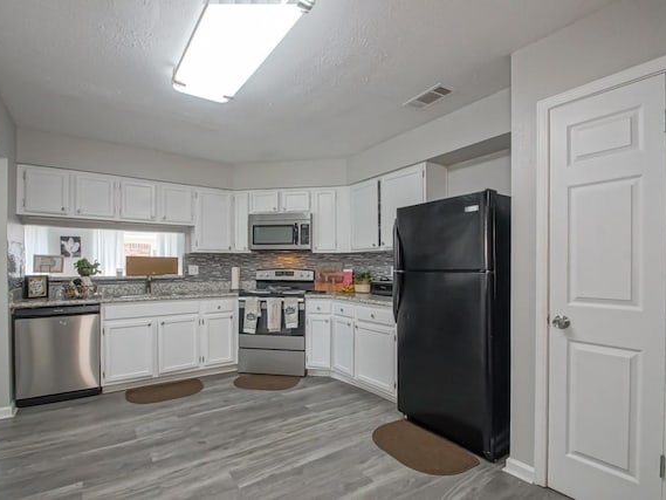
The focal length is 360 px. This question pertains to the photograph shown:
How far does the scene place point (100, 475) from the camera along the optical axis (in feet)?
6.67

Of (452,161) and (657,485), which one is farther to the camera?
(452,161)

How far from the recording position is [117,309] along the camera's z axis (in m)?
3.38

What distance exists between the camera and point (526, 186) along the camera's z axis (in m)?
2.13

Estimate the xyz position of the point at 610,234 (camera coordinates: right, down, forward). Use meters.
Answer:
(1.35, -0.07, 1.80)

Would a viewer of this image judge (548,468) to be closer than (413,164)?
Yes

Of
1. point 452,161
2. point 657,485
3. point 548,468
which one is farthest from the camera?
point 452,161

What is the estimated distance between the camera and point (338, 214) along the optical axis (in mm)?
4285

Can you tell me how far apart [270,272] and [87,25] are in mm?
3107

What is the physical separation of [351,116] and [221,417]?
269cm

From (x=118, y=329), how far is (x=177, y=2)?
2.89 m

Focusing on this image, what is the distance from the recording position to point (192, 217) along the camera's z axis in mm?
4156

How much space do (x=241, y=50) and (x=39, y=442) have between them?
2867mm

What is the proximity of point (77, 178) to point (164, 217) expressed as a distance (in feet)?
2.86

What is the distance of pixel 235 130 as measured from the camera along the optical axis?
3.36 m

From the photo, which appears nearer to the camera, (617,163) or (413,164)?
(617,163)

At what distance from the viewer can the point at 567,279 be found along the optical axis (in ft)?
6.41

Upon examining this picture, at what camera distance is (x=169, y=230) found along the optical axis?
4.26m

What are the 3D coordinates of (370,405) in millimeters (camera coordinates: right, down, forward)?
(317, 1336, 3104)

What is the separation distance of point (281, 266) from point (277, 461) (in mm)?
2652

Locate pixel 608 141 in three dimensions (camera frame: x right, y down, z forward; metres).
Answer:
(1.34, -0.53, 1.80)

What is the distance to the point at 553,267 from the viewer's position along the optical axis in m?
2.01

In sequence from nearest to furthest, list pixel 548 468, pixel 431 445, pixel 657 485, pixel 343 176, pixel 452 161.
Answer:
pixel 657 485, pixel 548 468, pixel 431 445, pixel 452 161, pixel 343 176
